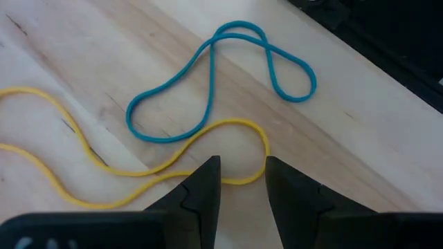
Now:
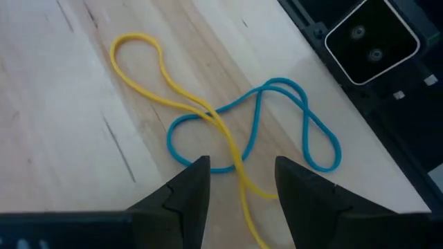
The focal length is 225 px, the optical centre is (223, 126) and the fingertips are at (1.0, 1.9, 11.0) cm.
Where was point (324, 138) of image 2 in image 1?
[294, 67]
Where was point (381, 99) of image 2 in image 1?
[349, 8]
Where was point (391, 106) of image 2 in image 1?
[361, 11]
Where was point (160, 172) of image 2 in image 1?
[134, 155]
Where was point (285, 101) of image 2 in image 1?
[242, 44]
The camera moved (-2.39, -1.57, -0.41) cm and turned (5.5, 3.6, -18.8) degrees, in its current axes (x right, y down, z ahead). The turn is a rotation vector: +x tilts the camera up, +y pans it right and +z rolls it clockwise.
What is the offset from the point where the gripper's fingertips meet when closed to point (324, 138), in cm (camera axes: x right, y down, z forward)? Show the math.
Match in image 1: (294, 67)
Lens distortion: small
Without the rotation = (294, 67) rotated by (-5.5, -3.6, 18.8) degrees = (289, 113)
Disparity in x = 289 - 324 = -35 px
Pixels from centre = 289 - 223 = 66 px
Depth = (focal length × move right - pixels from centre × move ahead) / disparity = (225 × (-2.39) - 66 × (-0.41)) / (-35) = (-537.75 - (-27.06)) / (-35) = -510.69 / (-35) = 14.6 cm
Right of the camera = (x - centre x) × depth / focal length = (324 - 223) × 14.6 / 225 = 6.6 cm
Down from the camera = (y - centre y) × depth / focal length = (138 - 126) × 14.6 / 225 = 0.8 cm
From the fingertips = (right, down, depth) - fingertips = (6.6, 0.8, 14.6) - (1.0, 1.9, 11.0) = (5.6, -1.1, 3.6) cm
If I closed now, would that point be between the fingertips? no
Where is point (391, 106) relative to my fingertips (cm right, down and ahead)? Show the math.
Match in image 1: (361, 11)
Lens distortion: small
Without the rotation = (361, 11) rotated by (-5.5, -3.6, 18.8) degrees = (362, 84)
Disparity in x = 362 - 391 = -29 px
Pixels from centre = 362 - 223 = 139 px
Depth = (focal length × move right - pixels from centre × move ahead) / disparity = (225 × (-2.39) - 139 × (-0.41)) / (-29) = (-537.75 - (-56.99)) / (-29) = -480.76 / (-29) = 16.6 cm
Right of the camera ≈ 12.6 cm
Down from the camera ≈ -1.5 cm
From the fingertips = (right, down, depth) - fingertips = (12.6, -1.5, 16.6) - (1.0, 1.9, 11.0) = (11.6, -3.4, 5.6) cm
If I closed now, would that point be between the fingertips? no
